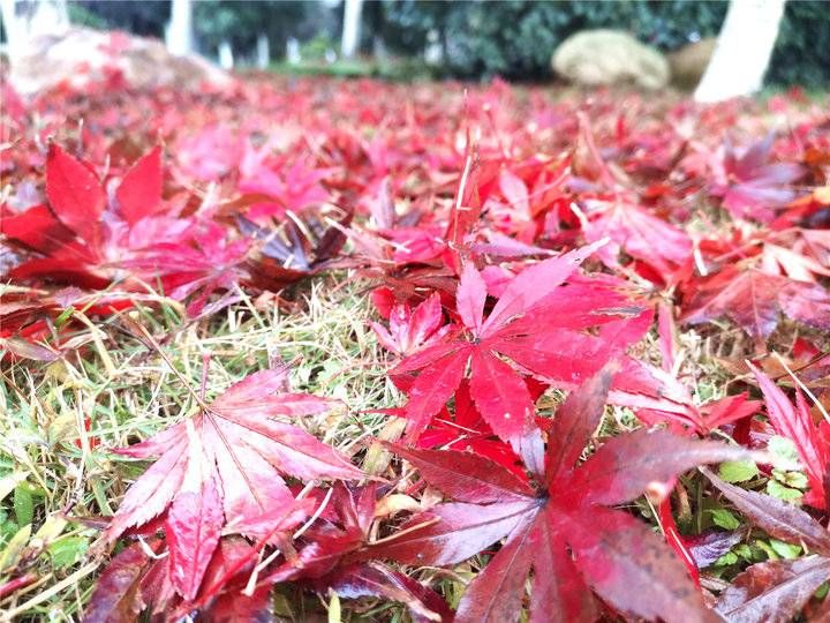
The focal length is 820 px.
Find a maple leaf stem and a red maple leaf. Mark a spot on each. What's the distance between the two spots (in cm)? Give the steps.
Maple leaf stem: pixel (172, 367), depth ≈ 18.4 cm
Red maple leaf: pixel (559, 523), depth ≈ 15.9 cm
Offset in the image plane ≈ 8.7 cm
Depth offset = 18.4 − 15.9 = 2.5 cm
Total distance = √(offset in the image plane² + depth offset²) = √(8.7² + 2.5²) = 9.1 cm
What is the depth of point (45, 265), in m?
0.24
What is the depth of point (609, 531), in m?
0.15
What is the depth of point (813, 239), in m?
0.27
